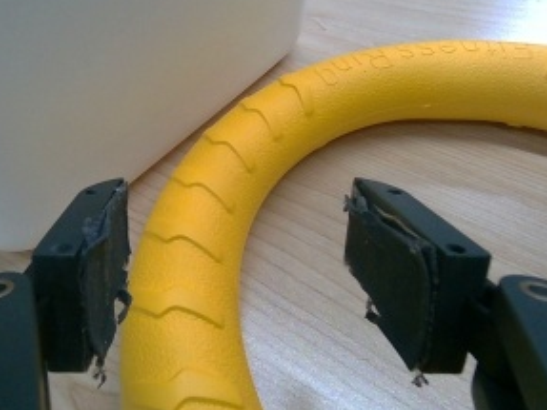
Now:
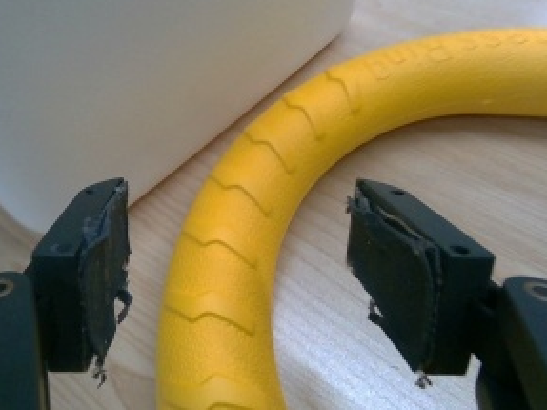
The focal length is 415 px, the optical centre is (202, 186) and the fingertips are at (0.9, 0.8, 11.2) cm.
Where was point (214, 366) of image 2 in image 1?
[183, 360]
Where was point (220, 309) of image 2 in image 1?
[186, 303]
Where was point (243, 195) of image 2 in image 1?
[205, 192]
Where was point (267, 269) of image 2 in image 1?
[233, 265]
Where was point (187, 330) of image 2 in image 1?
[153, 327]
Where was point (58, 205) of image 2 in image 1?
[17, 218]
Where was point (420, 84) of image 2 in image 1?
[366, 89]
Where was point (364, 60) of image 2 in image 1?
[314, 68]
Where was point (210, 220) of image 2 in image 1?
[173, 217]
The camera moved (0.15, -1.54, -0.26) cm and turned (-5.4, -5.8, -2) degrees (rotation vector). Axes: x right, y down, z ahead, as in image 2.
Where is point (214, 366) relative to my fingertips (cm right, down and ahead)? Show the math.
In image 1: (183, 360)
Lens distortion: small
With the camera's turn undone = (183, 360) rotated by (5.4, 5.8, 2) degrees = (220, 316)
Shift in y = 316 - 366 = -50 px
Pixels from centre = 316 - 186 = 130 px
Depth = (focal length * move down - pixels from centre * move ahead) / shift = (415 * (-1.54) - 130 * (-0.26)) / (-50) = (-639.1 - (-33.8)) / (-50) = -605.3 / (-50) = 12.1 cm
Right of the camera = (x - centre x) * depth / focal length = (214 - 202) * 12.1 / 415 = 0.3 cm
Down from the camera = (y - centre y) * depth / focal length = (366 - 186) * 12.1 / 415 = 5.2 cm
From the fingertips = (right, down, depth) - fingertips = (0.3, 5.2, 12.1) - (0.9, 0.8, 11.2) = (-0.6, 4.4, 0.9) cm
Between the fingers? no
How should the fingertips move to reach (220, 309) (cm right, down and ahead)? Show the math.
In image 1: (186, 303)
Lens distortion: small
With the camera's turn undone = (186, 303) rotated by (5.4, 5.8, 2) degrees = (225, 262)
Shift in y = 262 - 309 = -47 px
Pixels from centre = 262 - 186 = 76 px
Depth = (focal length * move down - pixels from centre * move ahead) / shift = (415 * (-1.54) - 76 * (-0.26)) / (-47) = (-639.1 - (-19.76)) / (-47) = -619.34 / (-47) = 13.2 cm
Right of the camera = (x - centre x) * depth / focal length = (220 - 202) * 13.2 / 415 = 0.6 cm
Down from the camera = (y - centre y) * depth / focal length = (309 - 186) * 13.2 / 415 = 3.9 cm
From the fingertips = (right, down, depth) - fingertips = (0.6, 3.9, 13.2) - (0.9, 0.8, 11.2) = (-0.3, 3.1, 2.0) cm
Between the fingers? no
